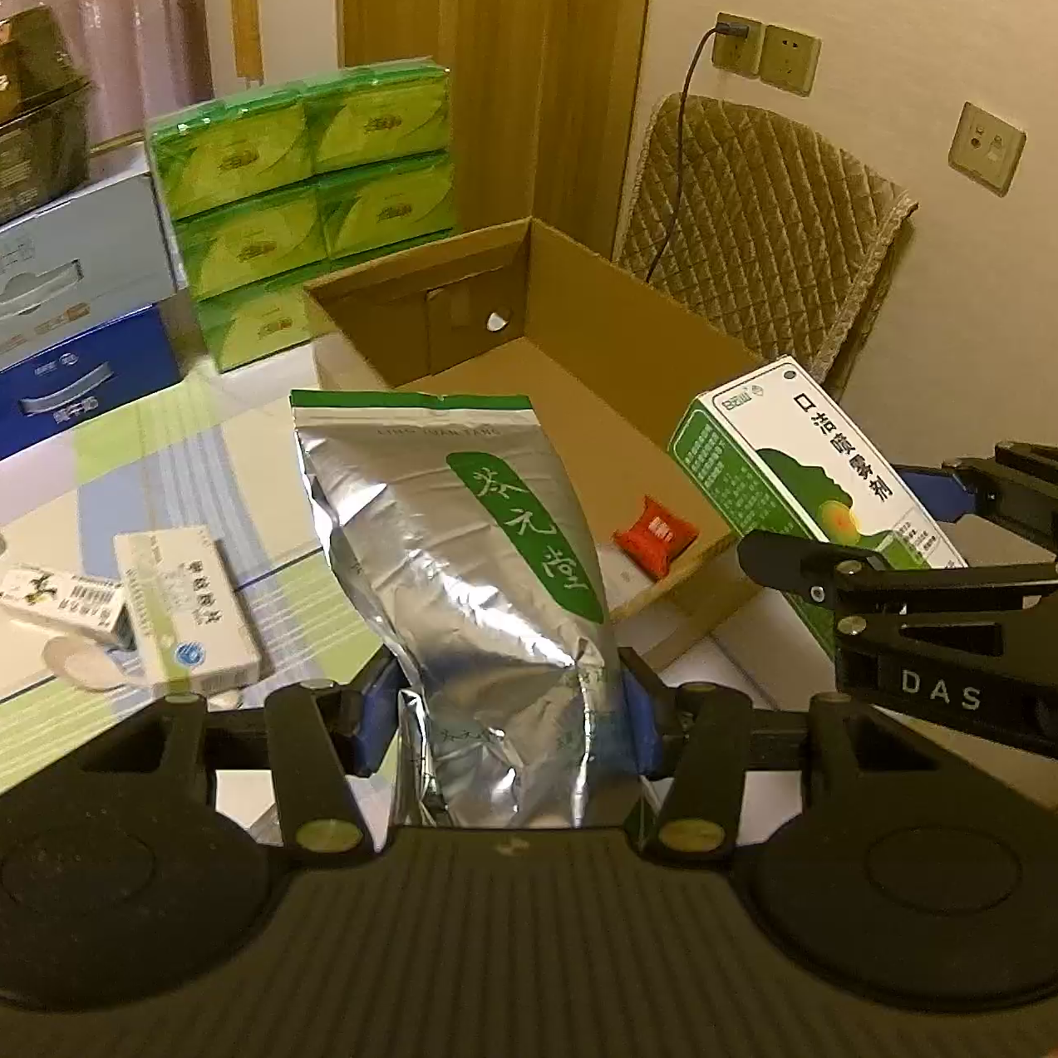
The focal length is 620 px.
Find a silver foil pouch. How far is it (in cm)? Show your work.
Pixel: (449, 519)
Opposite edges: (374, 628), (598, 569)
Apparent size = sqrt((598 - 374)**2 + (628 - 569)**2) = 232 px
True size ~ 5.2 cm
Distance from the camera = focal length * true size / apparent size = 620 * 5.2 / 232 = 13.9 cm
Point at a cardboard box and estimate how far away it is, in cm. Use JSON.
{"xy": [84, 260], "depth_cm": 40.6}
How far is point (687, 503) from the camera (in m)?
0.474
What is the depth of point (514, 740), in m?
0.120
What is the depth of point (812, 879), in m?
0.049
